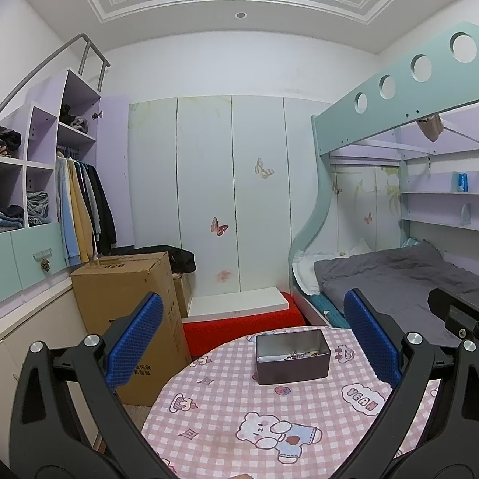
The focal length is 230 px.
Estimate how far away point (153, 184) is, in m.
1.44
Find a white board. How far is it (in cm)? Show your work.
Pixel: (261, 175)
Opposite edges: (235, 194), (289, 192)
Size in pixels = √((289 − 235)² + (194 − 192)²) = 54 px
Actual size ≈ 38.1 cm
Depth = focal length × actual size ÷ size in pixels = 230 × 38.1 ÷ 54 = 162.3 cm
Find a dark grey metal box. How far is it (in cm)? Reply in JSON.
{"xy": [288, 355], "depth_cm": 45.9}
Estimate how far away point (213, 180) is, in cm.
151.1
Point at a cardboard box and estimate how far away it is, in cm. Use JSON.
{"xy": [181, 280], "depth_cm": 125.1}
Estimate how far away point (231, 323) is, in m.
1.26
